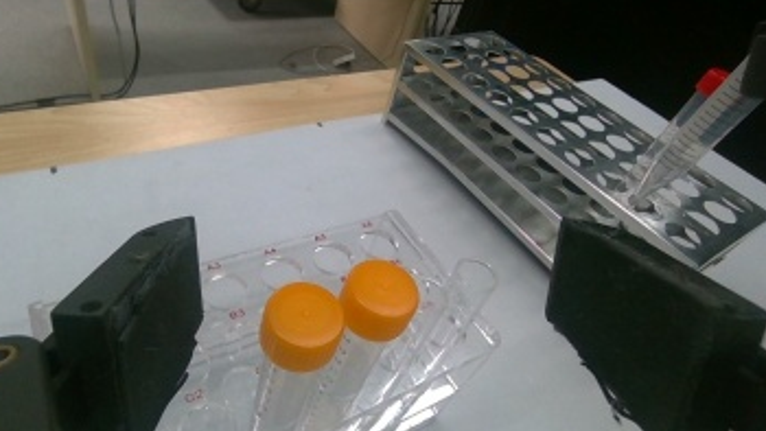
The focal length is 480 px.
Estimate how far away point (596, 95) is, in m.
0.535
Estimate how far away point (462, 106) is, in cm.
35.4
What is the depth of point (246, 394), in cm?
15.6
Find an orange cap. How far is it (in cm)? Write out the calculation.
Pixel: (300, 318)
Endpoints: (302, 283), (302, 370)
Apparent size = 370 - 283 = 87 px
Real size ≈ 2.2 cm
Depth = focal length · real size / apparent size = 480 · 2.2 / 87 = 12.1 cm
